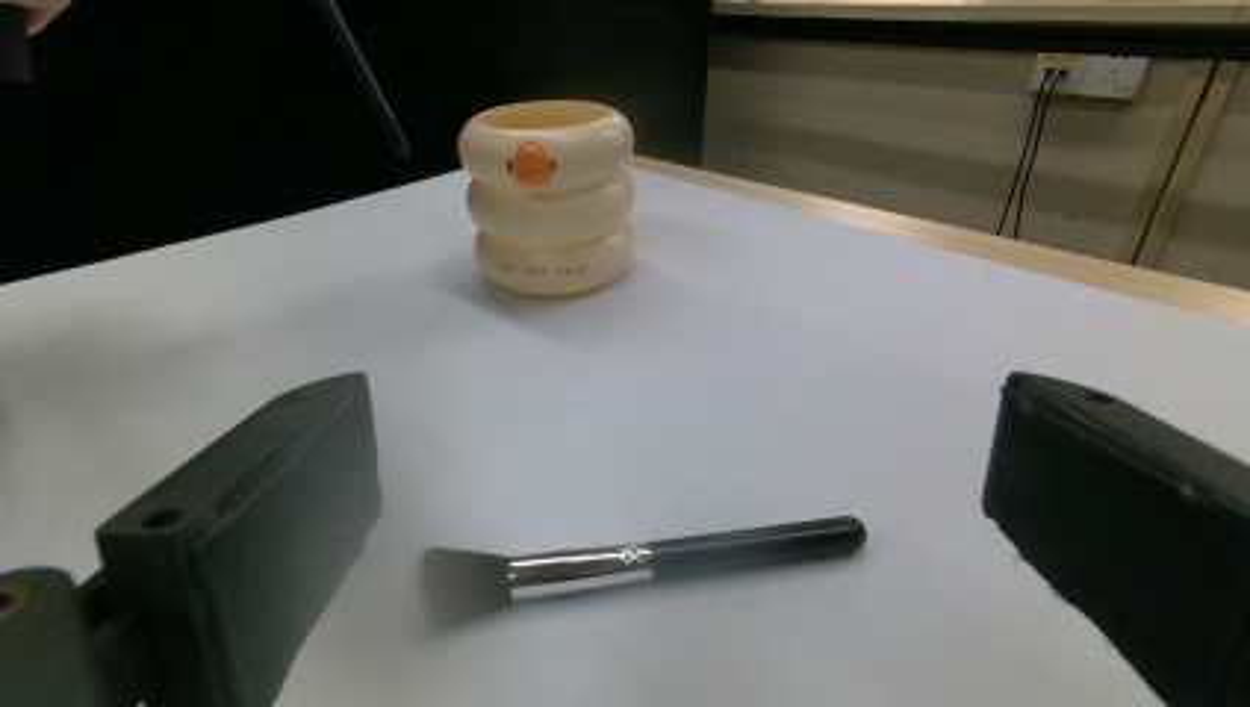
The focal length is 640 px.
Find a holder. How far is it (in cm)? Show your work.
Location: (552, 195)
Endpoints: (467, 198), (632, 198)
Span in pixels = 632 − 467 = 165 px
Real span ≈ 9.6 cm
Depth = focal length × real span / span in pixels = 640 × 9.6 / 165 = 37.2 cm
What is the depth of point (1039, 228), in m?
1.31
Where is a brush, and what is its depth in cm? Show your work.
Location: (650, 564)
Endpoints: (426, 589), (849, 555)
Span in pixels = √((849 − 426)² + (589 − 555)²) = 424 px
Real span ≈ 14.0 cm
Depth = focal length × real span / span in pixels = 640 × 14.0 / 424 = 21.1 cm
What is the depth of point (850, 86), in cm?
144.1
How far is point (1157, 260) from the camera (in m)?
1.21
